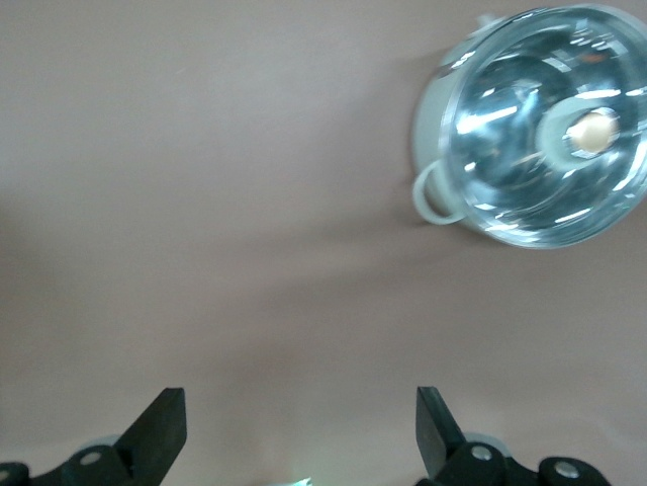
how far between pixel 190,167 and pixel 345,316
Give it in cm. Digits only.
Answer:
30.5
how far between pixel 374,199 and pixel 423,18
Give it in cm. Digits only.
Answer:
23.5
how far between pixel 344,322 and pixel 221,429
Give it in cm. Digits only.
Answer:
27.2
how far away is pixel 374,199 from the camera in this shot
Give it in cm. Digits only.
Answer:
54.7
